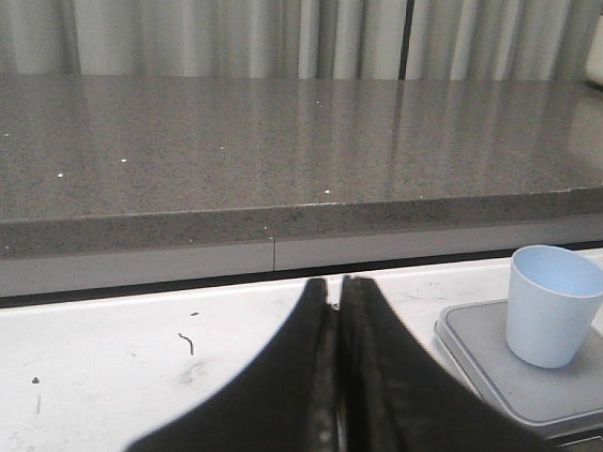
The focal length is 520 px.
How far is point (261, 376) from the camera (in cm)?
7.7
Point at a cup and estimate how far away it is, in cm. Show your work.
Location: (553, 324)
Opposite edges: (519, 357), (570, 251)
Size in the image = √((570 - 519)² + (357 - 251)²) = 118 px
Physical size ≈ 10.2 cm
Distance from the camera = focal length × physical size / size in the image = 520 × 10.2 / 118 = 44.9 cm
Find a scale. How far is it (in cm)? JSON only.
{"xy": [596, 406], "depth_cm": 41.5}
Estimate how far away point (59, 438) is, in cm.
39.6
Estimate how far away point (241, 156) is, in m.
0.696
